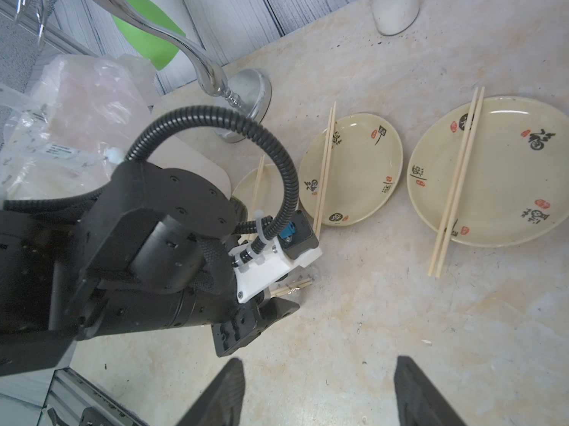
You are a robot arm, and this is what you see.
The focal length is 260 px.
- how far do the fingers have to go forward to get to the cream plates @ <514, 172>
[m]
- Around 0.182m
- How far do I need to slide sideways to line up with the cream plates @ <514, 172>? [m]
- Right: 0.188m
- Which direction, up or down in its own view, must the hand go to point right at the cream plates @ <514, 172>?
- Up
